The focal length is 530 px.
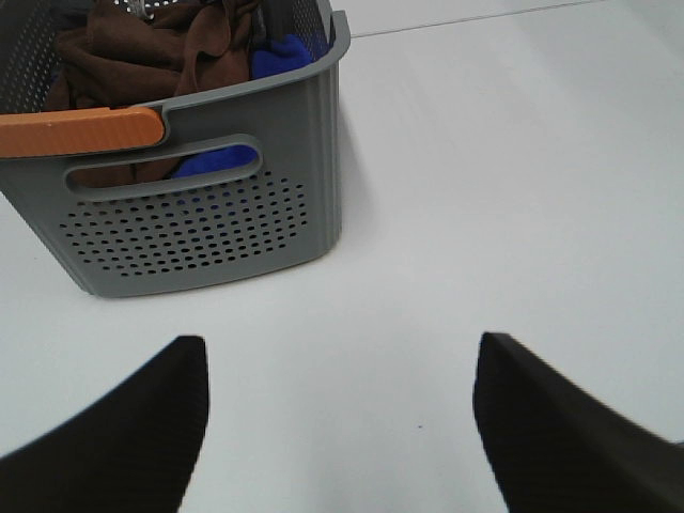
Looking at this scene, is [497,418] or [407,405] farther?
[407,405]

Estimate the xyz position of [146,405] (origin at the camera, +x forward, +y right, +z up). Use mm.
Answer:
(86, -31, -28)

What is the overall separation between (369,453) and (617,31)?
0.627m

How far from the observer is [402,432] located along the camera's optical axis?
0.360 meters

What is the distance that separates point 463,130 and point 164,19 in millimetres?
329

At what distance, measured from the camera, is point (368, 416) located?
36.8 cm

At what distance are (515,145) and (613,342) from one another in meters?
0.231

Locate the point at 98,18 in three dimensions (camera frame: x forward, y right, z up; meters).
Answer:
(0.455, -0.206, 0.183)

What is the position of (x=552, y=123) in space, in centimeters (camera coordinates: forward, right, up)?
(57.0, 22.7, 11.8)

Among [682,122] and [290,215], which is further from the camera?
[682,122]

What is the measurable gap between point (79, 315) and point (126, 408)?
0.394m

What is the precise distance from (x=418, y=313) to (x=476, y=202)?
13.8cm

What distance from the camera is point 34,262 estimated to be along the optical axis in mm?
474

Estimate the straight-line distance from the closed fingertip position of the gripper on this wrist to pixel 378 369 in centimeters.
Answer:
28.0

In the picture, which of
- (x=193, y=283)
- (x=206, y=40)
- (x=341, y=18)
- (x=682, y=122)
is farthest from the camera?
(x=682, y=122)

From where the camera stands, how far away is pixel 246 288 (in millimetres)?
444

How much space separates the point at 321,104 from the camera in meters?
0.332

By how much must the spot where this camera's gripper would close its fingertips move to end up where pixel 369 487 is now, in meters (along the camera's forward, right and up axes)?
(0.217, 0.019, -0.130)

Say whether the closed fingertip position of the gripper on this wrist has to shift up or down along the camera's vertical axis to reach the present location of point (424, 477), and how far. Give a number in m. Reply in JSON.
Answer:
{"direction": "down", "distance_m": 0.125}

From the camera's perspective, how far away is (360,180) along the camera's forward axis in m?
0.525

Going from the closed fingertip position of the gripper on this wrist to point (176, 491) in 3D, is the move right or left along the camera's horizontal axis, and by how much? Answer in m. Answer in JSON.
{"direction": "left", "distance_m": 0.031}

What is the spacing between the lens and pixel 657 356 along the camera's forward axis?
15.25 inches

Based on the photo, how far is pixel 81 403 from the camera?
15.14 inches

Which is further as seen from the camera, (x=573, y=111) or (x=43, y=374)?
(x=573, y=111)

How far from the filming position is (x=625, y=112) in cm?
57.7

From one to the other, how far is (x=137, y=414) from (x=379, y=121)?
0.531 meters

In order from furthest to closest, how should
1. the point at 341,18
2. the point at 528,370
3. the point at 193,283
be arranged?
1. the point at 193,283
2. the point at 341,18
3. the point at 528,370
